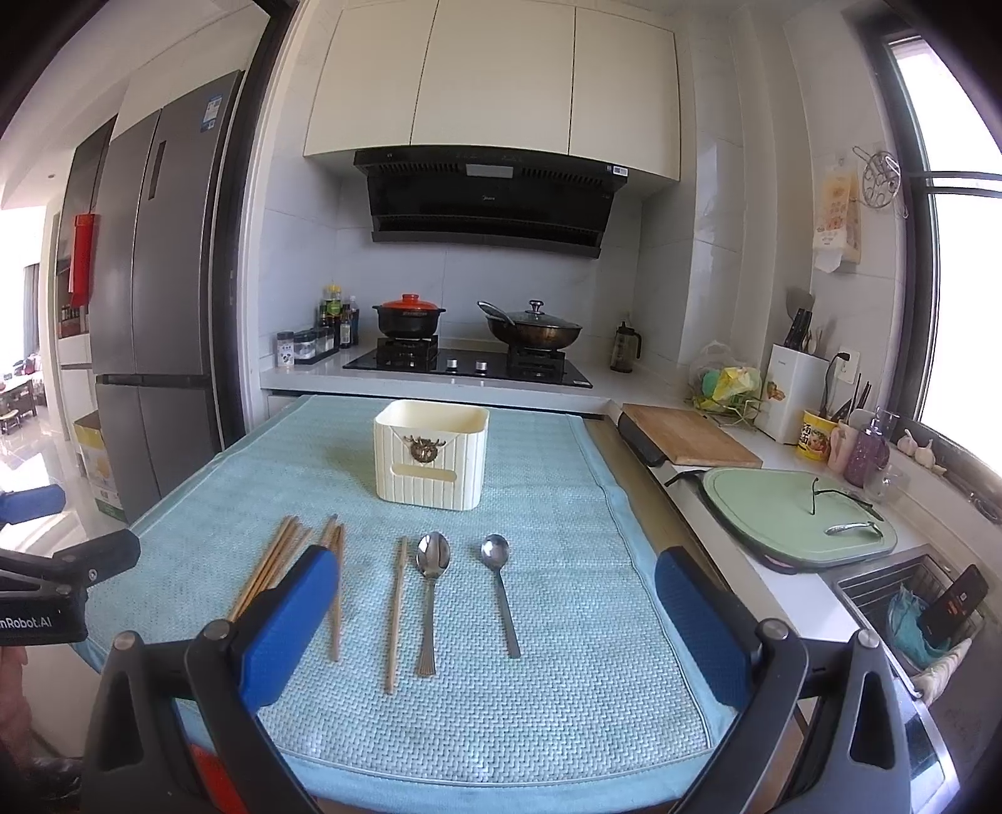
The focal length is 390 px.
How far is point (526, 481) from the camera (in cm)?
67.2
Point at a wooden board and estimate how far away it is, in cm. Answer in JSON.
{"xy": [687, 436], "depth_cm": 71.7}
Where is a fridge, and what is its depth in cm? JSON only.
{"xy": [172, 382], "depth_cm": 94.0}
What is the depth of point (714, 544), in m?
0.452
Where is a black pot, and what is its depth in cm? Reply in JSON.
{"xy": [401, 323], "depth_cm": 118.6}
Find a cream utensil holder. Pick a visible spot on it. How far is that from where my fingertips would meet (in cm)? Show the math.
Where the fingertips would meet: at (498, 539), depth ≈ 12.9 cm
Cream utensil holder: at (429, 444), depth ≈ 52.6 cm
Forward = object depth − fingertip depth = 52.6 − 12.9 = 39.7 cm
Right of the fingertips ≈ -9.1 cm
Down from the fingertips ≈ -2.1 cm
Total distance = √(forward² + right² + down²) = √(39.7² + (-9.1)² + (-2.1)²) = 40.8 cm
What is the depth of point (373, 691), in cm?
27.0
